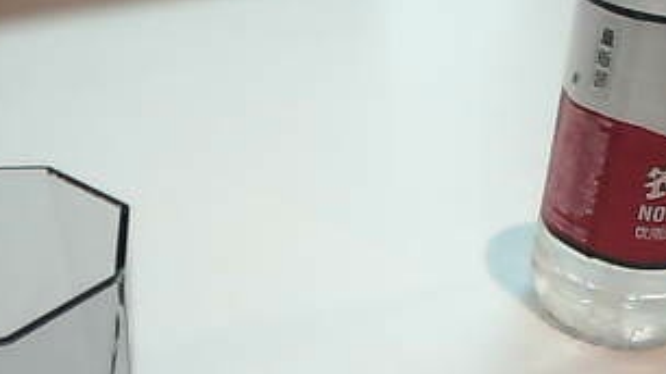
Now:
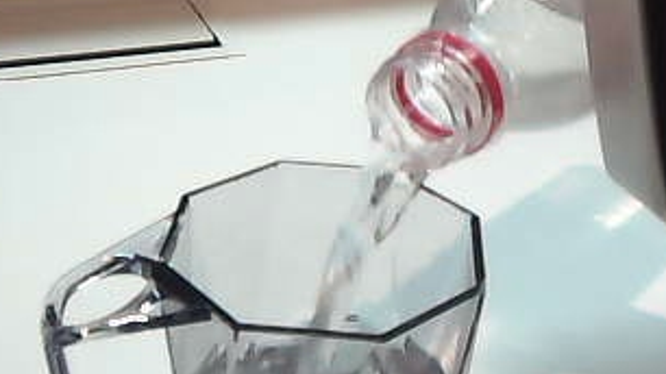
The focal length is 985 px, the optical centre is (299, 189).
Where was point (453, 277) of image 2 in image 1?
[107, 269]
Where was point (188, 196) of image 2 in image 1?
out of view
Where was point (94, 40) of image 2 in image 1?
out of view
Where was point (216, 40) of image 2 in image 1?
out of view
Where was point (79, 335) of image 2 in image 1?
out of view
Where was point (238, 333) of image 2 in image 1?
out of view
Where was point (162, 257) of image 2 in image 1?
out of view
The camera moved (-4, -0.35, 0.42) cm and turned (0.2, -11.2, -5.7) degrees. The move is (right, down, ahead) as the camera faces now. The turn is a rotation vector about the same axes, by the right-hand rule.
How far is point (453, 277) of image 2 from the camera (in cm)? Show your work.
Same point in image 1: (107, 269)
Lens distortion: small
With the camera's turn undone = (107, 269) rotated by (-0.2, 11.2, 5.7) degrees = (295, 261)
Disparity in x = 295 - 453 = -158 px
Pixels from centre = 295 - 299 = -4 px
Depth = (focal length * move right - pixels from centre * move ahead) / disparity = (985 * (-4) - (-4) * 0.42) / (-158) = (-3940 - (-1.68)) / (-158) = -3938.32 / (-158) = 24.9 cm
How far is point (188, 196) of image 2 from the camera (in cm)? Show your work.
Same point in image 1: out of view, so can't triangulate
Depth by eye ~ 25.6 cm
